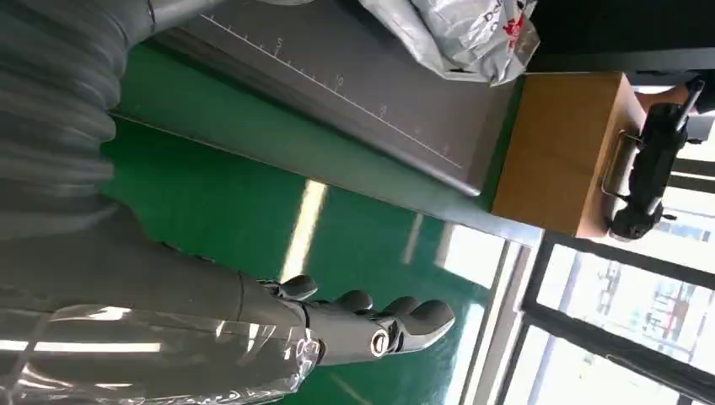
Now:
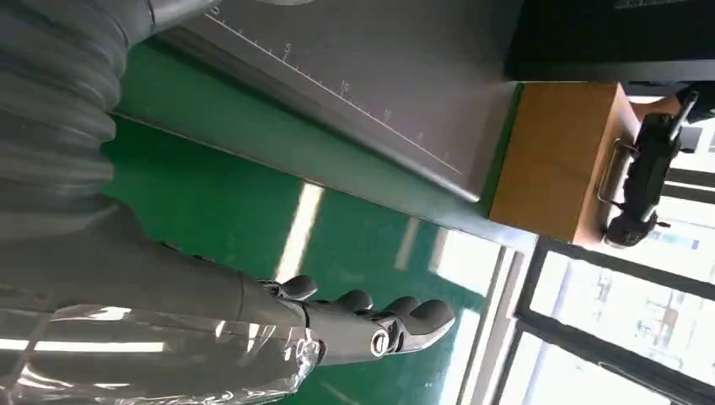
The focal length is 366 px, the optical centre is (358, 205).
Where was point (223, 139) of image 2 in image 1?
[220, 138]
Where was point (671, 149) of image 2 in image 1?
[677, 140]
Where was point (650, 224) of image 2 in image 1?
[655, 216]
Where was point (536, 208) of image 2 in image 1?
[539, 202]
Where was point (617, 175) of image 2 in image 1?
[622, 167]
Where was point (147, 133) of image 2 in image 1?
[144, 133]
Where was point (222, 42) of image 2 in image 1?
[216, 41]
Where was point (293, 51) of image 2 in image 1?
[284, 46]
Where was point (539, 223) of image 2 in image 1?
[541, 217]
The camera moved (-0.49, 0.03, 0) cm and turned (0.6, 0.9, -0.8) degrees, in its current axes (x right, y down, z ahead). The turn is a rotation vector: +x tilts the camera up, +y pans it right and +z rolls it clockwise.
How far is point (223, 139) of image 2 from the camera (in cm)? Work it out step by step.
Same point in image 1: (220, 138)
Lens distortion: small
With the camera's turn undone = (220, 138) rotated by (-0.6, -0.9, 0.8) degrees = (215, 140)
Shift in x = 215 - 223 = -8 px, too small to triangulate
Estimated depth: about 22.3 cm
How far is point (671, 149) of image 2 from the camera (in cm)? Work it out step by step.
Same point in image 1: (677, 140)
Lens distortion: small
With the camera's turn undone = (677, 140) rotated by (-0.6, -0.9, 0.8) degrees = (667, 149)
Shift in x = 667 - 671 = -4 px, too small to triangulate
Estimated depth: about 45.7 cm
